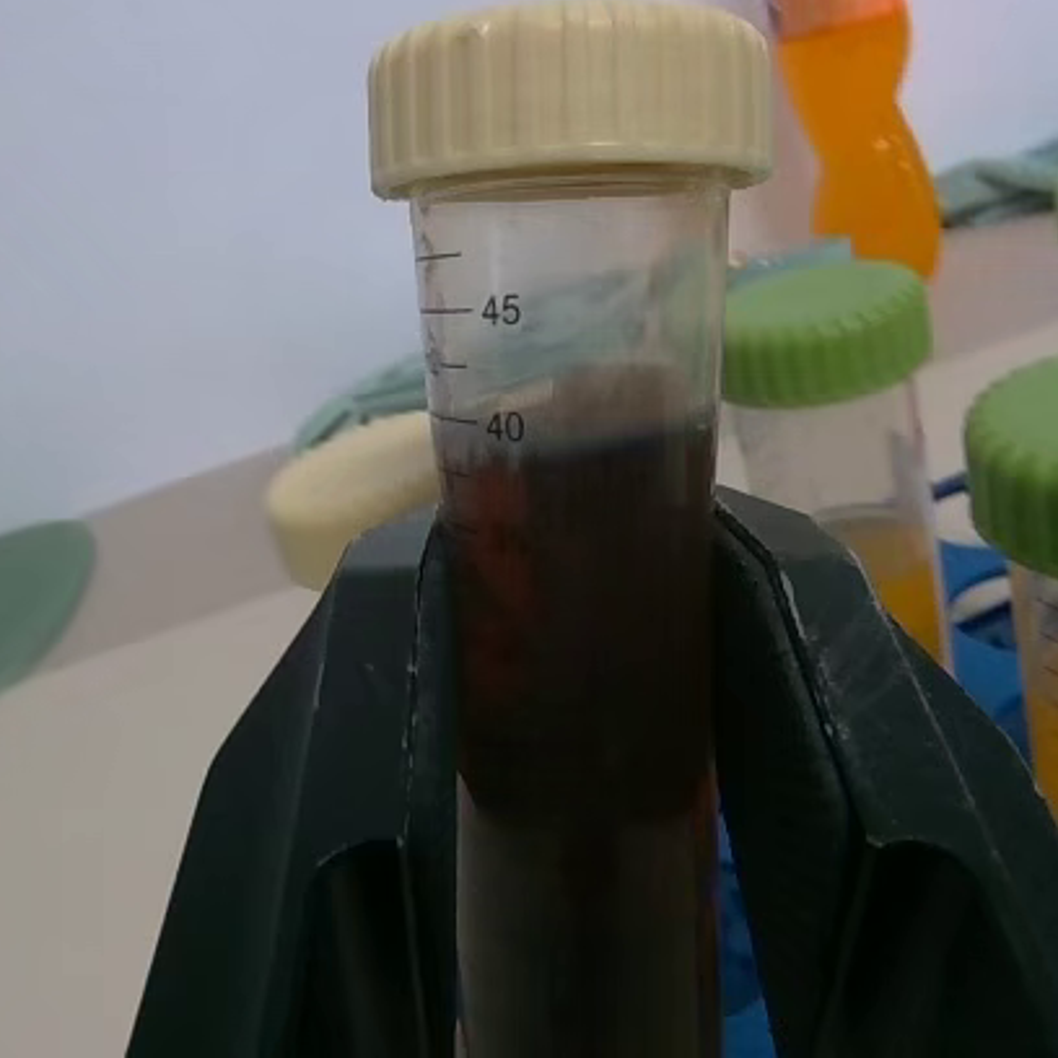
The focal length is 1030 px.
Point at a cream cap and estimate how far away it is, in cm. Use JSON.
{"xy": [571, 84], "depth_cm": 7.1}
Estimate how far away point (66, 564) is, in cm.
50.3
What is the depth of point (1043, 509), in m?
0.097
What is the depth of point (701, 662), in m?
0.084
